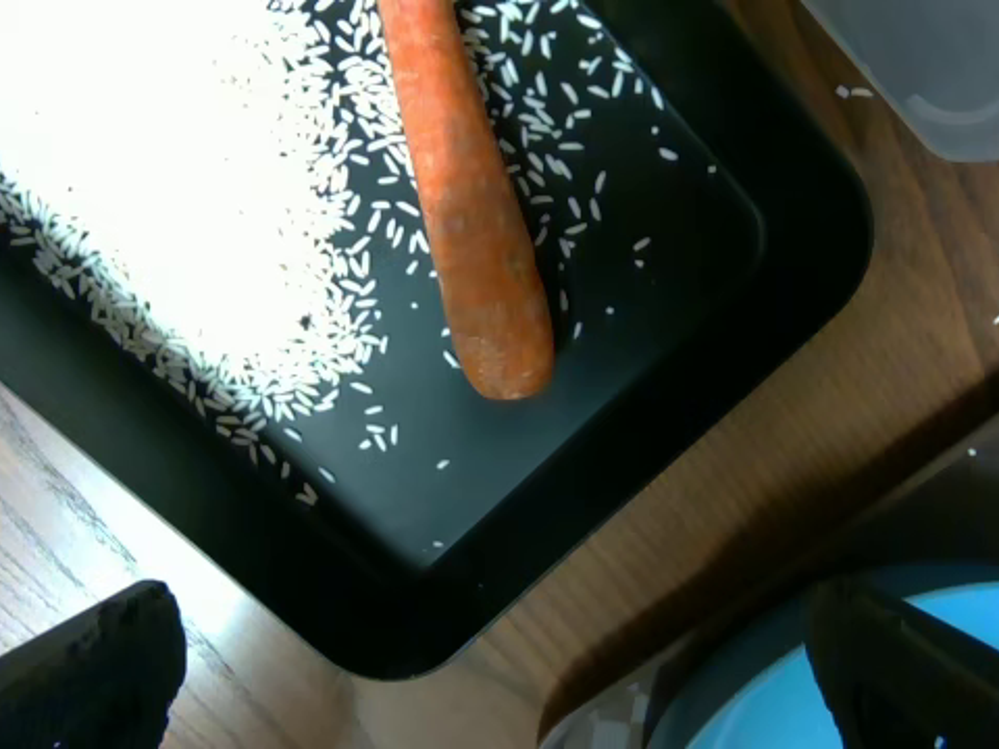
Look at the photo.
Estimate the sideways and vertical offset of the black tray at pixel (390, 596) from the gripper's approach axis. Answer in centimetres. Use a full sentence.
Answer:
In the gripper's own frame, pointing the fingers straight at the black tray at pixel (390, 596) calls for a shift of 3.2 cm left and 8.8 cm down.
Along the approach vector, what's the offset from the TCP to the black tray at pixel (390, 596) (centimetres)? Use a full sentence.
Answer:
The approach depth from the fingertips to the black tray at pixel (390, 596) is about 9.5 cm.
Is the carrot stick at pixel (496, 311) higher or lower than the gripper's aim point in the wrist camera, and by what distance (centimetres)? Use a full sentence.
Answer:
Measured in the wrist cam image, the carrot stick's vertical distance from the end effector's aim line is 0.8 cm up.
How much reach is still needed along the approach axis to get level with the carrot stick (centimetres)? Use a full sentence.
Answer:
For the fingertips to be even with the carrot stick, the arm must advance 10.0 cm.
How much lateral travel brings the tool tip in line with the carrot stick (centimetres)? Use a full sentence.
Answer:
The left/right gap between the gripper fingers and the carrot stick measures 0.2 cm right.
